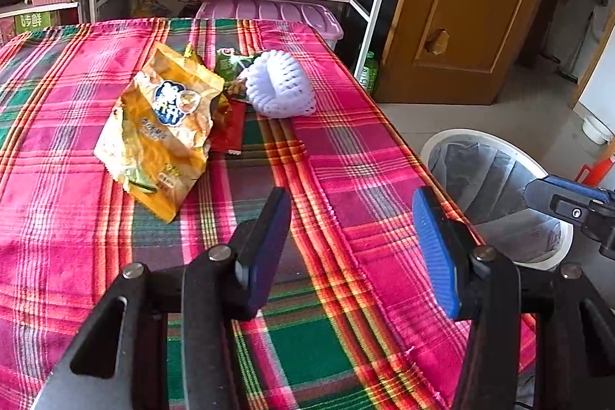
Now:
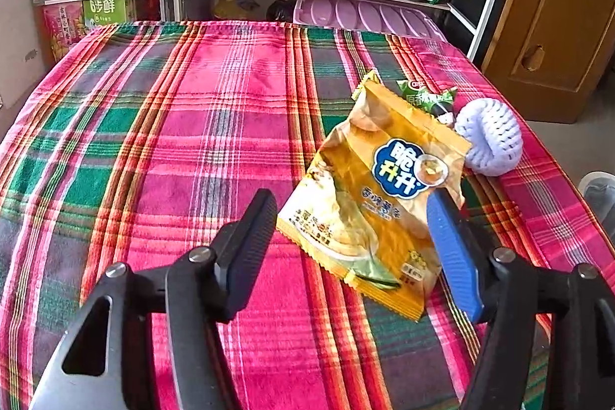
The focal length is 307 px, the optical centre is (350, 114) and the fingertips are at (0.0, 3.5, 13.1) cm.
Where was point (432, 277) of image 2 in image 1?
[183, 187]
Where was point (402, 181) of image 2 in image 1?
[170, 112]
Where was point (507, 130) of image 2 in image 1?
[285, 74]
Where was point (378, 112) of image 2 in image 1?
[161, 64]
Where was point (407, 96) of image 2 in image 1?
[220, 61]
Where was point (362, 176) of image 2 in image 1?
[145, 110]
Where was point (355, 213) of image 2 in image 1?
[133, 135]
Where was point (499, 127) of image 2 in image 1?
[279, 73]
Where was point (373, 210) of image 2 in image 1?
[146, 133]
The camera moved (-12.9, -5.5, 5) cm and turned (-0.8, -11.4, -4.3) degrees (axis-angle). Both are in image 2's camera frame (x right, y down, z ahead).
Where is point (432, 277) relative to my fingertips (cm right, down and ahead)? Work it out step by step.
Same point in image 1: (183, 187)
Lens distortion: too large to triangulate
Estimated depth ≈ 15.7 cm
Right of the camera ≈ 4.8 cm
Down from the camera ≈ 9.5 cm
From the fingertips = (right, down, depth) - fingertips = (4.8, 9.5, 15.7) - (0.0, 3.5, 13.1) = (4.8, 6.0, 2.6) cm
Would closing now pinch that exact spot? no
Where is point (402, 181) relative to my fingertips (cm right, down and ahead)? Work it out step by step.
Same point in image 1: (170, 112)
Lens distortion: too large to triangulate
Estimated depth ≈ 18.4 cm
Right of the camera = (x - centre x) · depth / focal length = (402 - 350) · 18.4 / 307 = 3.1 cm
Down from the camera = (y - centre y) · depth / focal length = (181 - 114) · 18.4 / 307 = 4.0 cm
From the fingertips = (right, down, depth) - fingertips = (3.1, 4.0, 18.4) - (0.0, 3.5, 13.1) = (3.1, 0.5, 5.3) cm
Would closing now pinch that exact spot? no
